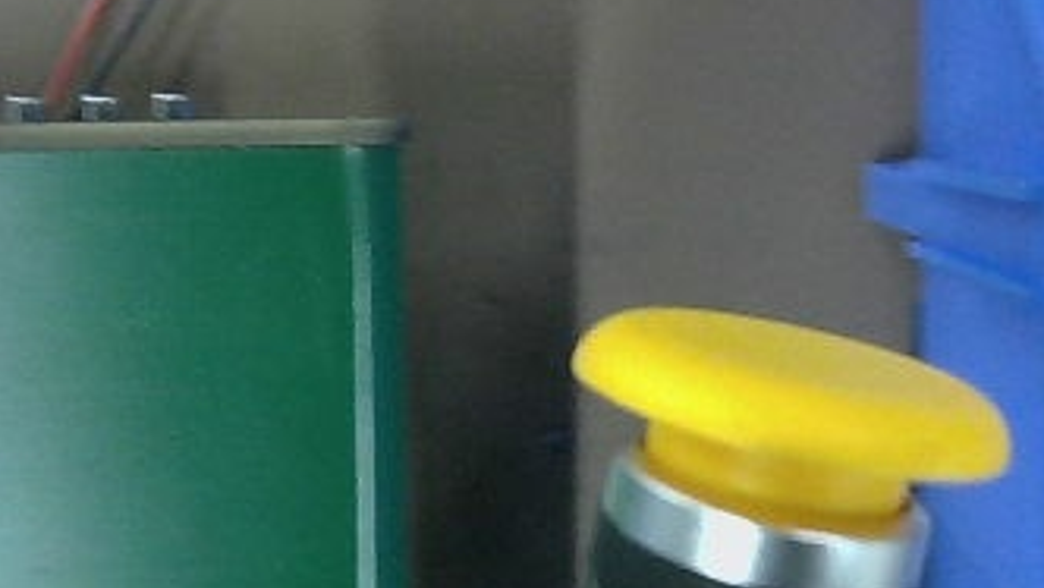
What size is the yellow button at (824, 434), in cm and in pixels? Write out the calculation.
Physical size ≈ 4.0 cm
Edge pixels: (580, 378), (996, 474)
Size in pixels = sqrt((996 - 580)^2 + (474 - 378)^2) = 427 px
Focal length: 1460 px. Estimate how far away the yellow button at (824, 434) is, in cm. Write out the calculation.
Depth = focal length * physical size / size in pixels = 1460 * 4.0 / 427 = 13.7 cm
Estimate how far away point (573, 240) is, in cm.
35.5
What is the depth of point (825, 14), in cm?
34.8
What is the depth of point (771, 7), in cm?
34.8
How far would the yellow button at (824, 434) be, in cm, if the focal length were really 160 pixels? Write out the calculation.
Depth = focal length * physical size / size in pixels = 160 * 4.0 / 427 = 1.5 cm
